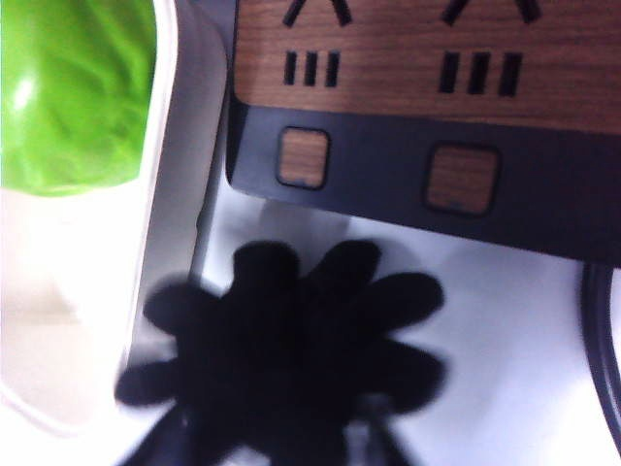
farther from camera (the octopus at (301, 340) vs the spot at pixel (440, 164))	the octopus at (301, 340)
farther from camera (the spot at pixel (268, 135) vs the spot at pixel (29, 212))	the spot at pixel (29, 212)
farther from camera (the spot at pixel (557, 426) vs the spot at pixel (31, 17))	the spot at pixel (557, 426)
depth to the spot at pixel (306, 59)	115 mm
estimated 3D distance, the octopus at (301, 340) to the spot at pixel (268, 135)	58 mm
